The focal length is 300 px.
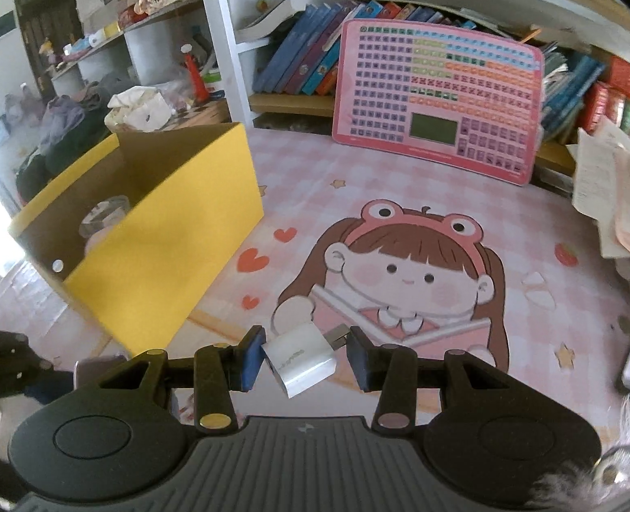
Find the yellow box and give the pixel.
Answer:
(167, 243)

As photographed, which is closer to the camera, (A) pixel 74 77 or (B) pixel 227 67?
(B) pixel 227 67

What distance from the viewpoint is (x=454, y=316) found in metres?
0.238

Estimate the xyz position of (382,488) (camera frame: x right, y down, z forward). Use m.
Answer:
(0.012, 0.038, 0.038)

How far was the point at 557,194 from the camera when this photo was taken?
0.346 m

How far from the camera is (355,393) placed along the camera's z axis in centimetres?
20.3

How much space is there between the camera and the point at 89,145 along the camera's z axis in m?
0.503

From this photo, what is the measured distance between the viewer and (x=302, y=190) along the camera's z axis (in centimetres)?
38.1

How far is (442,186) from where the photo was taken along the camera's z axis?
0.367 m

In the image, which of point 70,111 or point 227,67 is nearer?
point 227,67

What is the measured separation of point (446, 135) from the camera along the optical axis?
385 mm

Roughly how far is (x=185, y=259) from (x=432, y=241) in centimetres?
24.1

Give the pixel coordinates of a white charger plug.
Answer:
[299, 358]

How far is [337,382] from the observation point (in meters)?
0.211

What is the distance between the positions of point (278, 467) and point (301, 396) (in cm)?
17.5

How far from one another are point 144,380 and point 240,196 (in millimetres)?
249

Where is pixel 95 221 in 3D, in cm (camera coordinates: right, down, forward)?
(-25.4, -4.1, 28.3)

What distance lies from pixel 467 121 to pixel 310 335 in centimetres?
39.5

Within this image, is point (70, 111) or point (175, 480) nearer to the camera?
point (175, 480)
